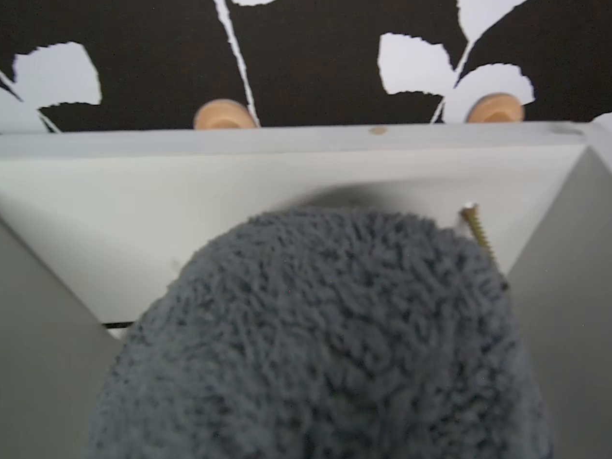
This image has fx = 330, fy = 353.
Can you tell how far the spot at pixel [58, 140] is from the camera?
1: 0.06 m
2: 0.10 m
2
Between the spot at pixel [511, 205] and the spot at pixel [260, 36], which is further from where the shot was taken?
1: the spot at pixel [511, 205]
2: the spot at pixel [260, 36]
2
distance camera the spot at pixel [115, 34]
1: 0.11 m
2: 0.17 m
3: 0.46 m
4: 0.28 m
4
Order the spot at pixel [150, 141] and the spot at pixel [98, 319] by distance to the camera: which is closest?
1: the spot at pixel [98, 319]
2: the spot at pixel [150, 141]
2
